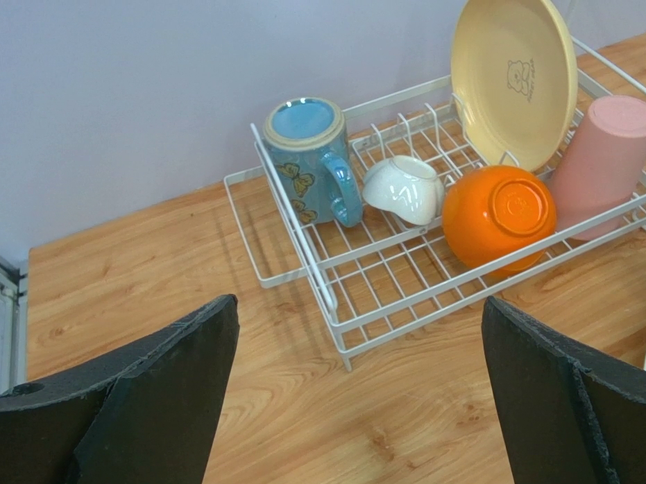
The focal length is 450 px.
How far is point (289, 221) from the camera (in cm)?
45.3
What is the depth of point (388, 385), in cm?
45.1
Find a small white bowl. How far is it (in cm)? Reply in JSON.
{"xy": [404, 189], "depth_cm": 46.4}
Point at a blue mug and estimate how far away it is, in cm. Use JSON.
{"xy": [313, 161], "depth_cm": 45.0}
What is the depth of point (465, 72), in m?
0.540
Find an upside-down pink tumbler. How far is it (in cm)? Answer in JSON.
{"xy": [604, 151], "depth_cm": 40.2}
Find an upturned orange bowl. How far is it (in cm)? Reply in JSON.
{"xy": [497, 213], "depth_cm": 41.7}
